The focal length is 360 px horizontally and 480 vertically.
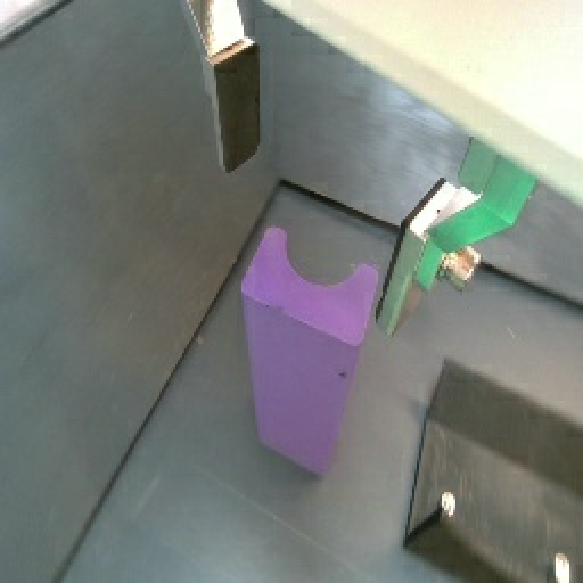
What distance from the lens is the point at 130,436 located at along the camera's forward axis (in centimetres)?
27.7

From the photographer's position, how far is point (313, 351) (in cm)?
17.2

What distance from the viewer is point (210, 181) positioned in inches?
13.75

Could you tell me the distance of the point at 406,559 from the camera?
9.84 inches

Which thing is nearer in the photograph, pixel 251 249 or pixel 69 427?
pixel 69 427

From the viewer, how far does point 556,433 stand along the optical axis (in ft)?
0.85

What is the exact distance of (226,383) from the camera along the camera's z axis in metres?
0.31

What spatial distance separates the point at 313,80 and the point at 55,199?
10.82 inches

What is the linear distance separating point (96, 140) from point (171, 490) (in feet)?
0.70

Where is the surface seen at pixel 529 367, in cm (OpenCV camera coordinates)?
(22.0, 5.0, 31.8)

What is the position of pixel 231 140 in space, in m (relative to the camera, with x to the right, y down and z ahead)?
(-0.023, -0.051, 0.156)

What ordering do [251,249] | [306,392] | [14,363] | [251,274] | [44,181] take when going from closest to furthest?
[251,274] < [306,392] < [14,363] < [44,181] < [251,249]

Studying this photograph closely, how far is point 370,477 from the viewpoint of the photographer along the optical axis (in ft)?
0.90

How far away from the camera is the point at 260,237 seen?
15.23 inches

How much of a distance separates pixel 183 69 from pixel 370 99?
19.3 centimetres

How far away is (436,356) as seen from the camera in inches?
12.74

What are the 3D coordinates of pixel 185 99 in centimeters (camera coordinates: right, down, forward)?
(-9.4, -13.9, 33.8)

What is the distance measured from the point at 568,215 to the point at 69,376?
0.44m

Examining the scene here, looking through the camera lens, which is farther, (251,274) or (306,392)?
(306,392)

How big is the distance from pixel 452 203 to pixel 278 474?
22.0cm

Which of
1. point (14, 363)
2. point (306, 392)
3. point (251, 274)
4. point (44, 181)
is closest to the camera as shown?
point (251, 274)

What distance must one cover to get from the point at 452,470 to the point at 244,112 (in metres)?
0.25

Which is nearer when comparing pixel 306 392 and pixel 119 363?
pixel 306 392
